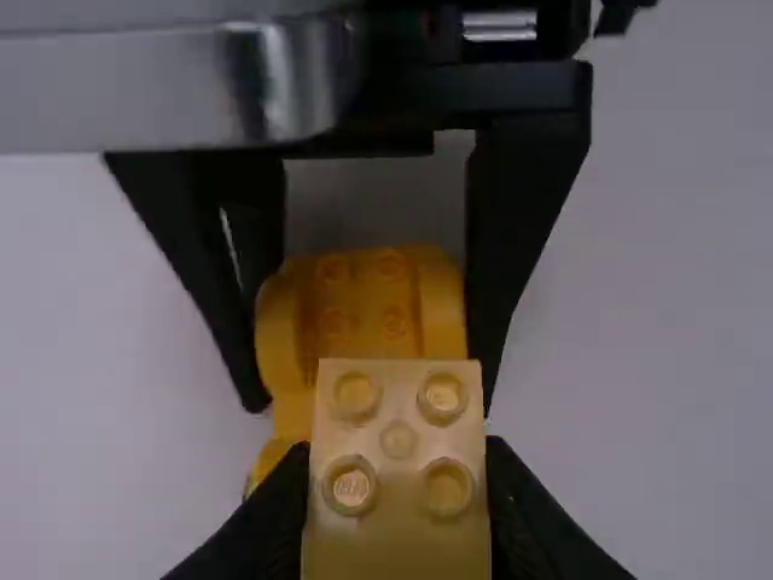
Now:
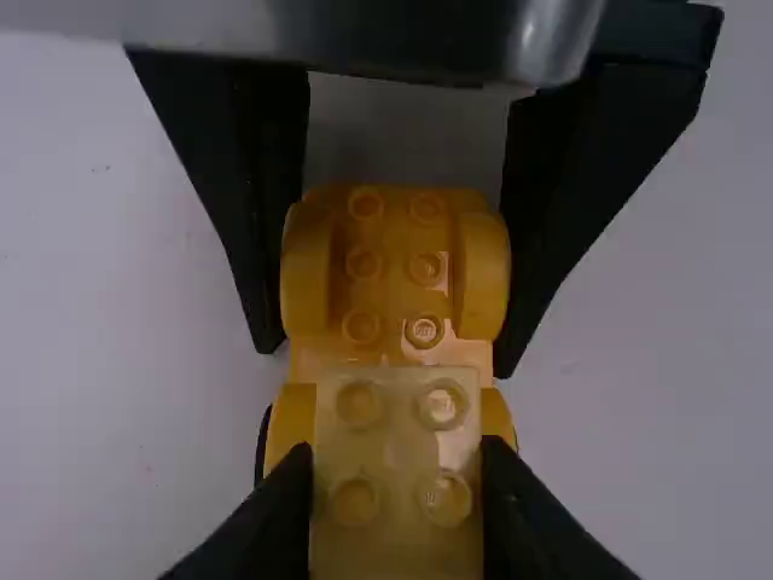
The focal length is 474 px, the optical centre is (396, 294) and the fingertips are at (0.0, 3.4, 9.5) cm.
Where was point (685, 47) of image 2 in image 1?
[563, 92]
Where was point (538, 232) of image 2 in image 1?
[476, 271]
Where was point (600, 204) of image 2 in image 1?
[527, 238]
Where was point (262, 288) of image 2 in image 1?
[244, 355]
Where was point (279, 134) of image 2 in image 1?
[256, 217]
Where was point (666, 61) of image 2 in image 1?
[548, 105]
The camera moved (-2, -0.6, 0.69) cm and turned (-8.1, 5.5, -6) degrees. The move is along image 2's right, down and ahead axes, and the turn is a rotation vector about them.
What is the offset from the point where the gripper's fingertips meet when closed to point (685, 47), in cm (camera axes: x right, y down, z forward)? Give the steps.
In image 1: (563, 92)
Lens distortion: small
Corrected for the turn = (563, 92) rotated by (8.1, -5.5, 6) degrees = (547, 33)
Parallax in x = 547 - 685 = -138 px
Pixels from centre = 547 - 396 = 151 px
Depth = (focal length * move right - pixels from centre * move ahead) / parallax = (474 * (-2) - 151 * 0.69) / (-138) = (-948 - 104.19) / (-138) = -1052.19 / (-138) = 7.6 cm
Right of the camera = (x - centre x) * depth / focal length = (685 - 396) * 7.6 / 474 = 4.6 cm
Down from the camera = (y - centre y) * depth / focal length = (47 - 294) * 7.6 / 474 = -4.0 cm
From the fingertips = (right, down, depth) - fingertips = (4.6, -4.0, 7.6) - (0.0, 3.4, 9.5) = (4.6, -7.4, -1.9) cm
Would the fingertips close on that exact spot? no
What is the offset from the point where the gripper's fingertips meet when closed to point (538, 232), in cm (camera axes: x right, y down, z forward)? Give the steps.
In image 1: (476, 271)
Lens distortion: small
Corrected for the turn = (476, 271) rotated by (8.1, -5.5, 6) degrees = (436, 210)
Parallax in x = 436 - 538 = -102 px
Pixels from centre = 436 - 396 = 40 px
Depth = (focal length * move right - pixels from centre * move ahead) / parallax = (474 * (-2) - 40 * 0.69) / (-102) = (-948 - 27.6) / (-102) = -975.6 / (-102) = 9.6 cm
Right of the camera = (x - centre x) * depth / focal length = (538 - 396) * 9.6 / 474 = 2.9 cm
Down from the camera = (y - centre y) * depth / focal length = (232 - 294) * 9.6 / 474 = -1.3 cm
From the fingertips = (right, down, depth) - fingertips = (2.9, -1.3, 9.6) - (0.0, 3.4, 9.5) = (2.9, -4.7, 0.1) cm
Would the fingertips close on that exact spot? no
